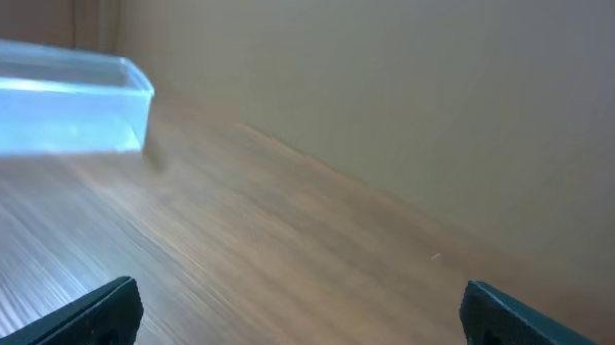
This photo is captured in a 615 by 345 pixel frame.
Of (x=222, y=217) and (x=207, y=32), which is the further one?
(x=207, y=32)

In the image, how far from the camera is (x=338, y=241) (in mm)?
449

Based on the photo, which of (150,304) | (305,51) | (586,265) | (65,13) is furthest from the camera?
(65,13)

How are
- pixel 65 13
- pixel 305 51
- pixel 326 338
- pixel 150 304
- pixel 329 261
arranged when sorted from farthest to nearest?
pixel 65 13, pixel 305 51, pixel 329 261, pixel 326 338, pixel 150 304

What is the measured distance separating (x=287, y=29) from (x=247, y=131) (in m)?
0.219

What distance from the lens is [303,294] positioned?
346 mm

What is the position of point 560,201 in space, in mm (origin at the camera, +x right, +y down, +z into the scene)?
(361, 42, 475)

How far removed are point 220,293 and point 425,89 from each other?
0.426m

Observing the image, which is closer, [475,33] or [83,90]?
[83,90]

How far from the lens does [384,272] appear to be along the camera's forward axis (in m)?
0.420

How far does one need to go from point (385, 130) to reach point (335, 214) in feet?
0.598

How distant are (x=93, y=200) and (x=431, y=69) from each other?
0.501 metres

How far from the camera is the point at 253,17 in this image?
2.176 feet

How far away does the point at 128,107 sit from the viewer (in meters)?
0.465

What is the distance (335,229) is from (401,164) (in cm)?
19.0

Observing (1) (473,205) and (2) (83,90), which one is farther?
(1) (473,205)

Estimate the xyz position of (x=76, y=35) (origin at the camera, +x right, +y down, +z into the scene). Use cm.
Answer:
(-60.3, -35.8, 84.5)

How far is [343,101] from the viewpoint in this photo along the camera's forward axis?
23.93 inches

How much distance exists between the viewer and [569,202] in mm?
470

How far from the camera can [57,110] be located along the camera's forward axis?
1.368 feet

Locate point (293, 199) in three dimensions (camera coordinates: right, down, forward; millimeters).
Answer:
(-21, 42, 510)

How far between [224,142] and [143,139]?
0.491 feet

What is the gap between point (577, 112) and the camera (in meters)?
0.442
